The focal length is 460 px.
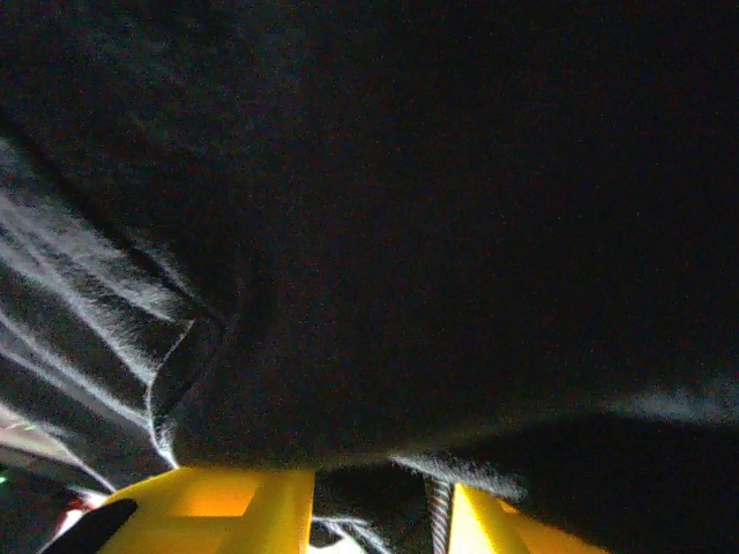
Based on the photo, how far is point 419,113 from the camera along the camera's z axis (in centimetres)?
6.2

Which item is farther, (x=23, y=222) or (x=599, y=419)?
(x=23, y=222)

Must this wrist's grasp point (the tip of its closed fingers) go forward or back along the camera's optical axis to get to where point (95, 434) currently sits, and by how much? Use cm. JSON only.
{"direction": "forward", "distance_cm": 6.7}

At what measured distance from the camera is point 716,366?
0.055 meters

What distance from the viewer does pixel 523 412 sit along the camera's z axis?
0.208ft

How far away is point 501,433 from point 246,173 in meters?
0.057

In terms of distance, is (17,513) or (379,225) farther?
(17,513)

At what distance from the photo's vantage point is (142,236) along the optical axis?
0.281ft

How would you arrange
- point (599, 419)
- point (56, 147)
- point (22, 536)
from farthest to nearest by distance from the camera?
point (22, 536)
point (56, 147)
point (599, 419)

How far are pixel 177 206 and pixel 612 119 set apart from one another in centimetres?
6.9

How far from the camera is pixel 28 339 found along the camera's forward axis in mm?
121

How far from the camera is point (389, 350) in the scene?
2.76 inches

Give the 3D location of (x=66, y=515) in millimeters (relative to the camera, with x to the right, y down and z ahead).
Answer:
(-200, 159, 302)

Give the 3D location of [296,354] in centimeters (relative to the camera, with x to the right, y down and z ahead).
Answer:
(-1.1, 1.3, 7.6)

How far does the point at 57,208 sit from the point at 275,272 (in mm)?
48

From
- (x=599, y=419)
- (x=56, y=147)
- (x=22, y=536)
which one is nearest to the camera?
(x=599, y=419)

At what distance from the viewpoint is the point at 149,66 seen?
0.232 feet

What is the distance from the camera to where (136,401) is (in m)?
0.118

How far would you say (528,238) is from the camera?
61 millimetres

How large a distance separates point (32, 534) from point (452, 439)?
340 mm

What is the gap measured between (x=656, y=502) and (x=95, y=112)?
105 mm

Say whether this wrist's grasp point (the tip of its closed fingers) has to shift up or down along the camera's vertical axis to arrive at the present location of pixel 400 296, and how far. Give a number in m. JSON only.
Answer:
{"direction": "up", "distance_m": 0.032}

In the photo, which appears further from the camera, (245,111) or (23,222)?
(23,222)

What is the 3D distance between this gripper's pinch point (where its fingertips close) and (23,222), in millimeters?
86

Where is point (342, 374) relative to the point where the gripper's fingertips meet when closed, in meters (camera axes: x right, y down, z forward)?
(-0.005, -0.020, -0.019)

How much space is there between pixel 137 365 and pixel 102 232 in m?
0.033

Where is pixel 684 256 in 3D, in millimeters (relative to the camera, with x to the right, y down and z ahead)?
(39, -3, 54)
